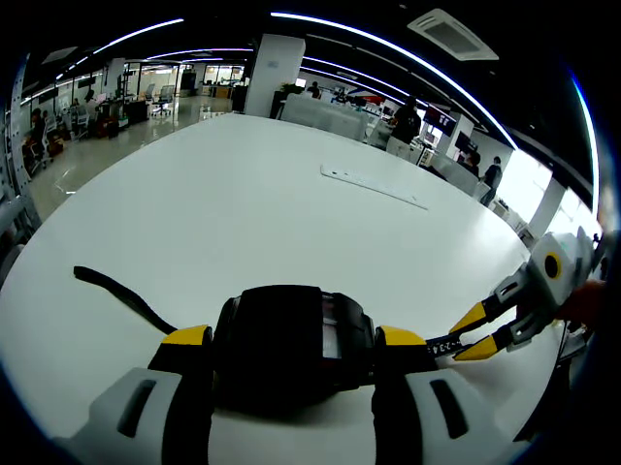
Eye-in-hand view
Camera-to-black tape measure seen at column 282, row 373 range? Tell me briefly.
Somewhere near 6.6 centimeters.
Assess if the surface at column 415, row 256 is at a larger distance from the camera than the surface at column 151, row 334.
yes
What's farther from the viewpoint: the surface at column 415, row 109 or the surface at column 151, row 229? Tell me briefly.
the surface at column 415, row 109
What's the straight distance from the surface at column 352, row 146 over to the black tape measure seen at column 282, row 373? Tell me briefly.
Around 83.8 centimeters.
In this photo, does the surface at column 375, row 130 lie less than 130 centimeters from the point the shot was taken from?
no
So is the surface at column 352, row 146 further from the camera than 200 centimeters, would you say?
no
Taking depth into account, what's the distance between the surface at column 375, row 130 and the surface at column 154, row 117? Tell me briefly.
It comes to 494.7 centimeters.
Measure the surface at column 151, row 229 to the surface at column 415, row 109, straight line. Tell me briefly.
Looks like 304.7 centimeters.
